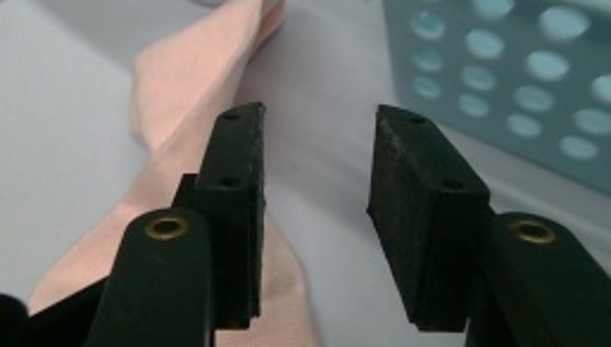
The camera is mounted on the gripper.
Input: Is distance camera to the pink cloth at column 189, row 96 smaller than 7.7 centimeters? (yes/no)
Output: No
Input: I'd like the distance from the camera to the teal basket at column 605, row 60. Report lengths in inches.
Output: Roughly 4.4 inches
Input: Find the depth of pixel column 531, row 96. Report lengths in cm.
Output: Roughly 13.6 centimeters
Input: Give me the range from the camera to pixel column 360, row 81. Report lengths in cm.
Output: Roughly 19.2 centimeters
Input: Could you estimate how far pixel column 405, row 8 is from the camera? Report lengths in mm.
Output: Roughly 131 millimeters
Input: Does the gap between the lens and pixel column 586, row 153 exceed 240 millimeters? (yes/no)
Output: No
